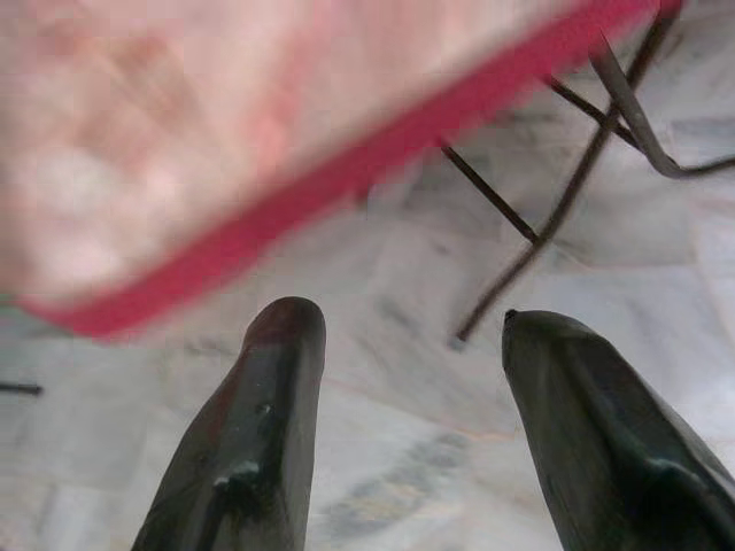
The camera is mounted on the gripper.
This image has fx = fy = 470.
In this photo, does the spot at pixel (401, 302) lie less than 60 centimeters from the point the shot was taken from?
Nope.

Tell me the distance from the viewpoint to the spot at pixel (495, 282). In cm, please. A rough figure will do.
83 centimeters.

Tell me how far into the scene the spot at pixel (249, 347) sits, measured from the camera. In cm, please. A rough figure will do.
8 centimeters.

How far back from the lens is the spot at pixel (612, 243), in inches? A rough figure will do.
33 inches.

